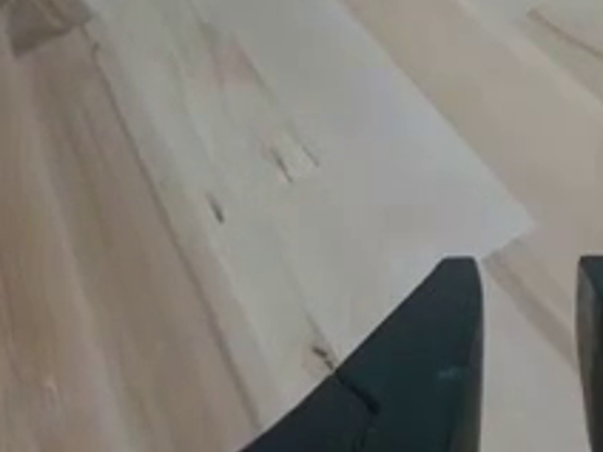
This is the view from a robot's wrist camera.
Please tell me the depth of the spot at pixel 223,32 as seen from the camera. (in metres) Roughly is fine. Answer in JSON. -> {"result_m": 0.39}
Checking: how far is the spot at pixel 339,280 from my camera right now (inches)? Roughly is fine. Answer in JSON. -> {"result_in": 11}
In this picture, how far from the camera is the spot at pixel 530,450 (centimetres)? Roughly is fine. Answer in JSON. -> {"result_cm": 23}
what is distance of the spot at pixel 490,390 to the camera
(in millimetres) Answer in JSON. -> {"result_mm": 242}
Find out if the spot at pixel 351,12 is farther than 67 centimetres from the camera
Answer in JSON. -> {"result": false}
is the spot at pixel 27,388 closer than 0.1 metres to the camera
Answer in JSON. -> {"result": false}
